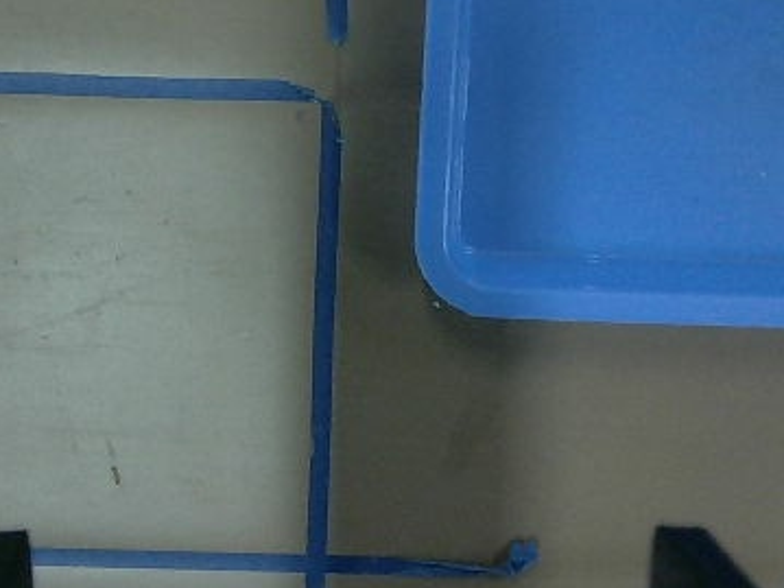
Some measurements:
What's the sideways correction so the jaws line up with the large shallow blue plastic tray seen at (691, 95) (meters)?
Roughly 0.184 metres right for the large shallow blue plastic tray.
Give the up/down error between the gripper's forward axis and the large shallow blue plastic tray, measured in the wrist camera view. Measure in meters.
Jog 0.060 metres up.
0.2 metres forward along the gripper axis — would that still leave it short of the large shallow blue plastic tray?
Yes.
